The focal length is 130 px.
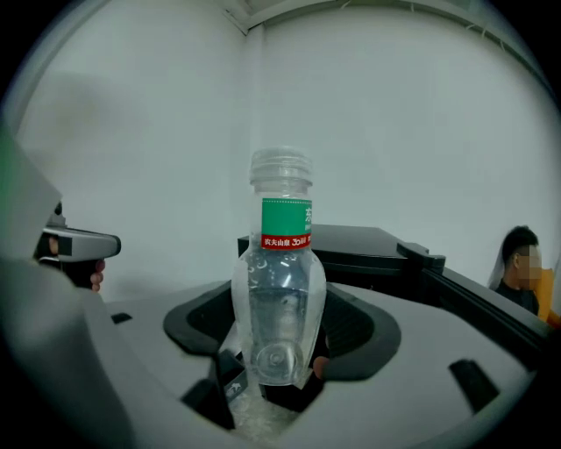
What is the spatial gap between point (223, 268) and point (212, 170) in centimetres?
51.0

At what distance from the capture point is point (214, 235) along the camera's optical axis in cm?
61.1

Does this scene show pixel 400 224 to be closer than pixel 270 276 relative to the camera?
No

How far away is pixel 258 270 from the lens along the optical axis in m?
0.068

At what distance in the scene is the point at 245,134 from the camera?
607mm

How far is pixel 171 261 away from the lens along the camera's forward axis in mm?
421

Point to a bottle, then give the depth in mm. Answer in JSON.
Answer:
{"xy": [280, 290], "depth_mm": 65}

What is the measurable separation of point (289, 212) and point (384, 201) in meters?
0.539

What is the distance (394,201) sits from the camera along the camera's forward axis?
41.0 centimetres

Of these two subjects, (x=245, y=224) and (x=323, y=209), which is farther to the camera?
(x=245, y=224)

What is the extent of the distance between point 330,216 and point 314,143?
1.059 feet

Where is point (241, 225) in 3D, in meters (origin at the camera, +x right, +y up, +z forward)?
(-0.196, -0.029, 0.657)

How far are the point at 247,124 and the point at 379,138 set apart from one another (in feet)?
2.055

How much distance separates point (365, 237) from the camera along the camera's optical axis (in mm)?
302

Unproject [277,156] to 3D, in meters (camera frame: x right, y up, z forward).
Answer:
(-0.001, 0.034, 0.066)

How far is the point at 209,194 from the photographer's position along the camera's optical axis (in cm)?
58.1

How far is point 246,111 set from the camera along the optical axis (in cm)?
59.7

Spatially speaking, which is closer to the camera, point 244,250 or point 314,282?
point 314,282
